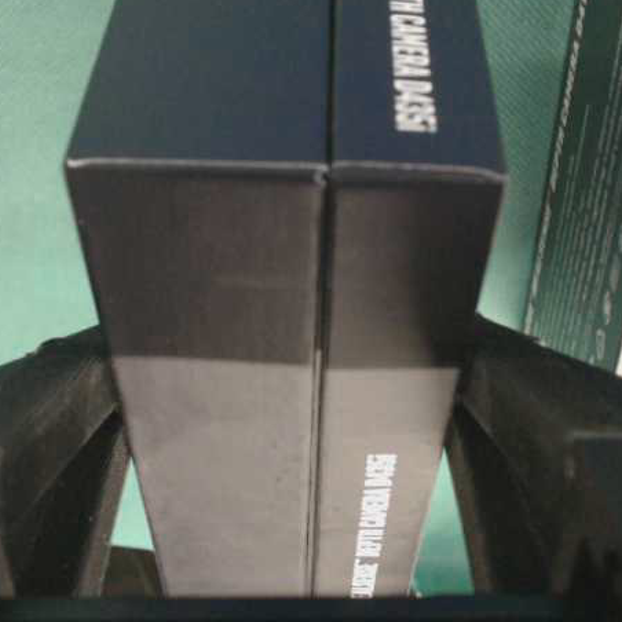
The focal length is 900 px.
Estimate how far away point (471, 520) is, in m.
0.132
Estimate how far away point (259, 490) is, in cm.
13.6
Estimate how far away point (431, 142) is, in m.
0.095
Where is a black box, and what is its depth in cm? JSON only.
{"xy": [286, 293], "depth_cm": 10.7}
